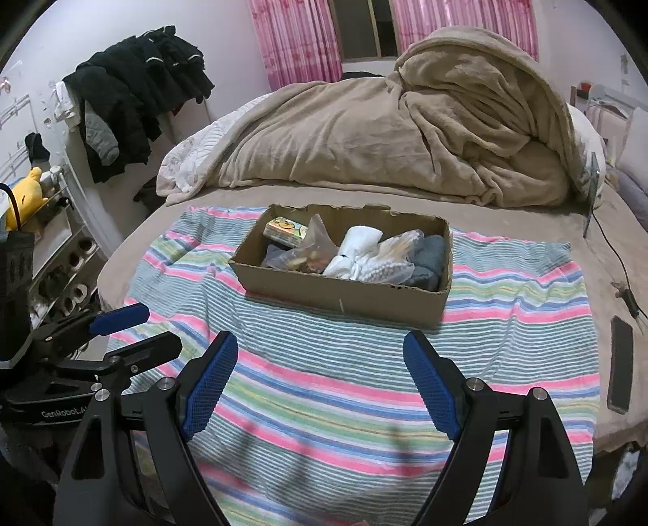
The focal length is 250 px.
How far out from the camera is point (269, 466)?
201 millimetres

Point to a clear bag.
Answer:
(307, 252)

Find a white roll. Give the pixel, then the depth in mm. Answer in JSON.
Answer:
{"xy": [357, 247], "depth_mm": 290}

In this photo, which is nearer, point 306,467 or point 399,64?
point 306,467

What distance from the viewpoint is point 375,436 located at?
20.1 centimetres

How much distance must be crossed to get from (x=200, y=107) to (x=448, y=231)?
2.138 meters

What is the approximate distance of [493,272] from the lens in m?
0.294

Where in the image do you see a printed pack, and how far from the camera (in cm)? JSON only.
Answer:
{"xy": [285, 231], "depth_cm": 34.0}

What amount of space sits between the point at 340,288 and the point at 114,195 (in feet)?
6.143

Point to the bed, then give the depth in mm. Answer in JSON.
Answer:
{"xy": [526, 206], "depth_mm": 431}

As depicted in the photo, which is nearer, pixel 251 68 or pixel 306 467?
pixel 306 467

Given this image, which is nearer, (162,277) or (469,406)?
(469,406)

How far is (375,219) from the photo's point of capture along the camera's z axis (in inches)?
12.77

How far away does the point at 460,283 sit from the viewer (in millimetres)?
283

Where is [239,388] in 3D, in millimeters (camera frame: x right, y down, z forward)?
(-97, 149, 264)

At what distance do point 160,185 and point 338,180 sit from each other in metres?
0.667

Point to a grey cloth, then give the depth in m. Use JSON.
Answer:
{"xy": [429, 257], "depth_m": 0.264}

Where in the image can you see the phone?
(622, 364)

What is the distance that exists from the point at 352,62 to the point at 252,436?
317.8 cm

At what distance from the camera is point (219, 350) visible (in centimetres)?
9.7

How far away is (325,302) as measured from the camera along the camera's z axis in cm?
28.6

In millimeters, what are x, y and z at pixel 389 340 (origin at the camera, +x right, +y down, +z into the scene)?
(75, 82, 255)

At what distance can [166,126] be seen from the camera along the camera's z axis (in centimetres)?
133.0
